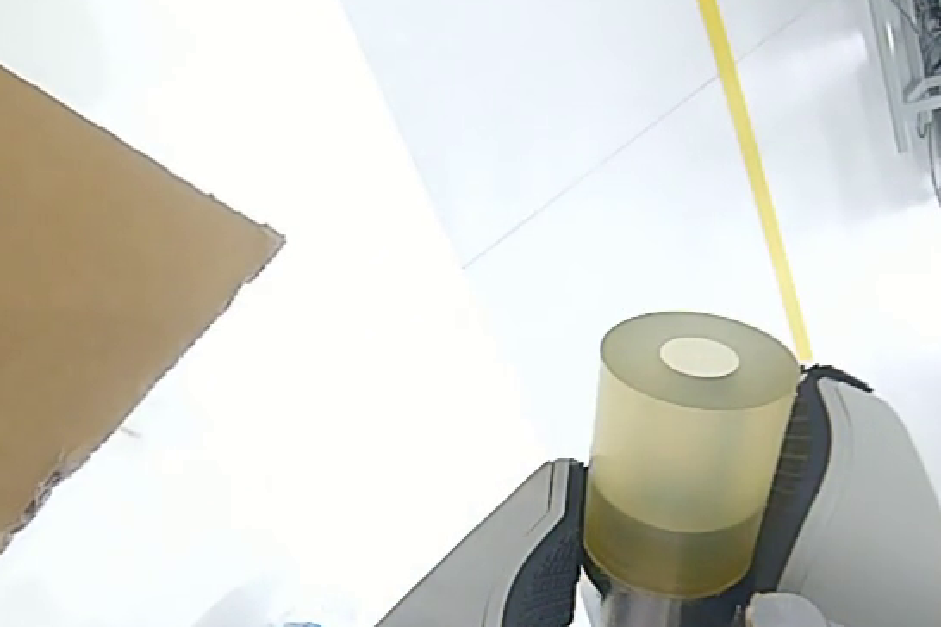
1. how long the yellowish cylinder is? Tell me briefly.
Tip to tip, the yellowish cylinder measures about 3.7 cm.
2. What's the grasp width for the yellowish cylinder? Tell me briefly.
The yellowish cylinder is roughly 2.2 cm across.
